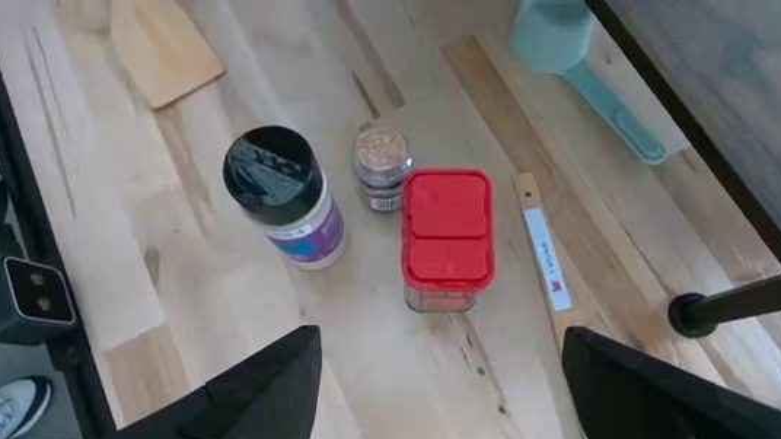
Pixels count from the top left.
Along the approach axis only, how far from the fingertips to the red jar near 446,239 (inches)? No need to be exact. 5
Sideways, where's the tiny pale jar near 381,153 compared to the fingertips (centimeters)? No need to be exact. left: 2
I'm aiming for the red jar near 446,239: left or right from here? right
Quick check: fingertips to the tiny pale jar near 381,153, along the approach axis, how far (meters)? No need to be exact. 0.19
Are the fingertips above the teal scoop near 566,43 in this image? no
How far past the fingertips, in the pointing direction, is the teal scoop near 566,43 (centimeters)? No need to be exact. 28
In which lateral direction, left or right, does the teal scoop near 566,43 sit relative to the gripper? right
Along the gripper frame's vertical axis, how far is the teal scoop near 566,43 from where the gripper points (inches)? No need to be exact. up: 3
